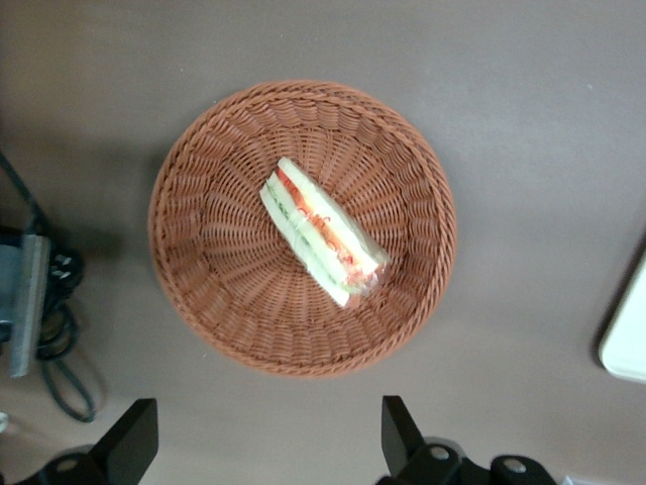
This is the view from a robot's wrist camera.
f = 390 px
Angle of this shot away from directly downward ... 16°
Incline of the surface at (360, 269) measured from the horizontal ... 32°
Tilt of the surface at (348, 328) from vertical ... 36°
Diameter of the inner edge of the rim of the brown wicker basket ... 275 mm
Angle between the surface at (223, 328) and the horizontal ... 61°
